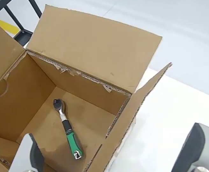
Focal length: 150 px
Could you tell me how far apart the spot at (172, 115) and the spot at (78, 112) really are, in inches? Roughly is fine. 11 inches.
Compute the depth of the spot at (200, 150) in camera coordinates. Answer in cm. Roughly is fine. 7 centimetres.
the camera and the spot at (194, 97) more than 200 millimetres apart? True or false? True.
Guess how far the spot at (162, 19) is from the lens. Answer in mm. 1572 millimetres.
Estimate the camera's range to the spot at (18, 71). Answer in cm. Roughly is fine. 41 centimetres.
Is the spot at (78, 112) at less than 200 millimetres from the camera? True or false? False.
